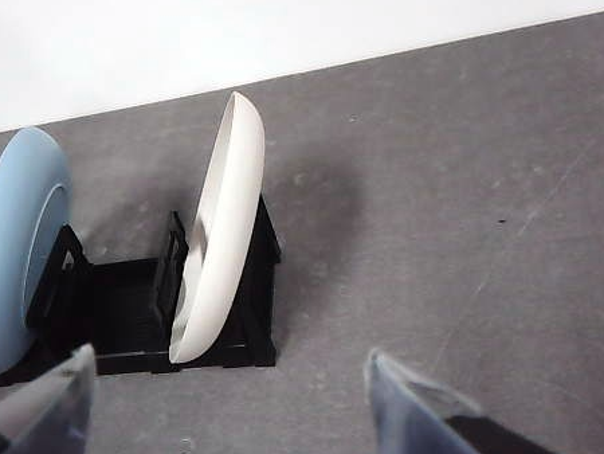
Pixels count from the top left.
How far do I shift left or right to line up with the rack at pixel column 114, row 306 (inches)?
Left: 4.2 in

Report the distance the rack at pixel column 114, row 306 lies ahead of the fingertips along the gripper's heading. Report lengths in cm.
37.8 cm

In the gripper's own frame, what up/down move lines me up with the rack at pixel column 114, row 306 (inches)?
Down: 6.8 in

